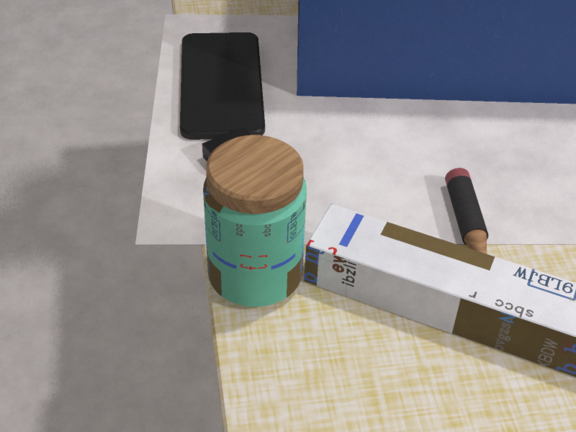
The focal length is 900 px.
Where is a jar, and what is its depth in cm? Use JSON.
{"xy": [255, 219], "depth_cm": 54.0}
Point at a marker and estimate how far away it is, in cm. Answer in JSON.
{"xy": [466, 209], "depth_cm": 64.7}
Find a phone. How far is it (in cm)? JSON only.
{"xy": [220, 85], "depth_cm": 76.1}
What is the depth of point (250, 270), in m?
0.569
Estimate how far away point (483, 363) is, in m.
0.576
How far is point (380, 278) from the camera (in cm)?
58.4
